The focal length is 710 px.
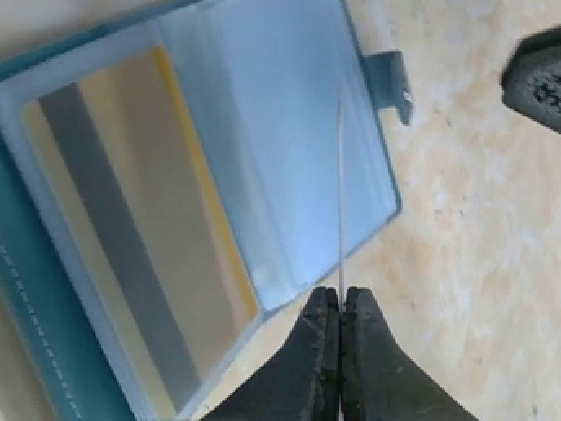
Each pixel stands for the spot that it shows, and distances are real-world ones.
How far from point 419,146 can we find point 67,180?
0.576ft

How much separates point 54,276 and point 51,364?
0.020 m

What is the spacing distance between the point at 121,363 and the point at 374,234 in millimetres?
117

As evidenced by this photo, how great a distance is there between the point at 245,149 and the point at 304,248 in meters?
0.040

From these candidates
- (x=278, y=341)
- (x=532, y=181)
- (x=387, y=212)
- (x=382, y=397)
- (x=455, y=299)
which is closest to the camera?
(x=382, y=397)

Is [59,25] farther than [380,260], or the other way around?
[380,260]

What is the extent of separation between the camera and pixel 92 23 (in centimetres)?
18.8

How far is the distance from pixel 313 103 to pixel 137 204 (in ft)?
0.257

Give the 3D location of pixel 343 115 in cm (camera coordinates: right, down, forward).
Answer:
(2.2, -3.3, 24.2)

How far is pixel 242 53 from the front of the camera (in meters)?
0.210

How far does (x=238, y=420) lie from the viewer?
81 mm

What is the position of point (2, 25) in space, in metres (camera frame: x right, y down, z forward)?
(-0.065, -0.044, 0.172)

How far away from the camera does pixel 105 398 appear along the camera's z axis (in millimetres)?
169

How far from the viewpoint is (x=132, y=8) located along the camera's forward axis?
197mm

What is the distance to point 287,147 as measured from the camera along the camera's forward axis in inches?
8.82

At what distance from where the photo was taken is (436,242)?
12.14 inches

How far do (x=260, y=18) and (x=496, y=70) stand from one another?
17.1 centimetres

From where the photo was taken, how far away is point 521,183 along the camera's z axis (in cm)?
36.6

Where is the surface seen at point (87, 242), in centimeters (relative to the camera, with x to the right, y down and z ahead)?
(-4.3, 0.7, 16.2)

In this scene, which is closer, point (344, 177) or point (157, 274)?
point (157, 274)

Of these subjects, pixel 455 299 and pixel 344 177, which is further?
pixel 455 299

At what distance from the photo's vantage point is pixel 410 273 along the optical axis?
295 mm

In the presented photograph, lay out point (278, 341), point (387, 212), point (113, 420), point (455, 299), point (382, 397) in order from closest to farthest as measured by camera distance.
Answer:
1. point (382, 397)
2. point (113, 420)
3. point (278, 341)
4. point (387, 212)
5. point (455, 299)
